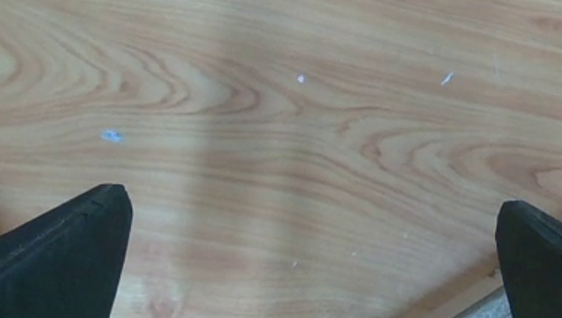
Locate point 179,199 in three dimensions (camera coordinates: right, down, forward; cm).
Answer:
(-4.2, 1.7, 27.2)

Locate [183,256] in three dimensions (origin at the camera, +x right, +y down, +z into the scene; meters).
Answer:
(-0.040, 0.040, 0.272)

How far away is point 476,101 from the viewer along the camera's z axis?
0.277 meters

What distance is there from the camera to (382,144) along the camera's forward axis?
0.275m

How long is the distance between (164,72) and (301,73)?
5.8 centimetres

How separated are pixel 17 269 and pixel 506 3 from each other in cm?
24.3

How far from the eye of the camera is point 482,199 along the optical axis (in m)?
0.276

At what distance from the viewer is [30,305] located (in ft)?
0.341

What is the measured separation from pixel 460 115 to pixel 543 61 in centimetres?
4.6

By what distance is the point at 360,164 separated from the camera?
0.902 ft

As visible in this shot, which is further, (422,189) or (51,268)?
(422,189)

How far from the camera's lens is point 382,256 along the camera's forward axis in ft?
0.901

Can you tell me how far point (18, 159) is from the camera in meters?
0.270

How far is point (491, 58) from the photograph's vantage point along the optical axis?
0.911 ft

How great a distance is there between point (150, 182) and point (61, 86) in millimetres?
55

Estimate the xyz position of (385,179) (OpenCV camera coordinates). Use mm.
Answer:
(45, 8, 275)

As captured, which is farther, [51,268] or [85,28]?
[85,28]

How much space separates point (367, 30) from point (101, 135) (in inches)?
4.79

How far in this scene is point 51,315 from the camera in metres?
0.112

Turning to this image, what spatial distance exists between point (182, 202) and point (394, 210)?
0.090m
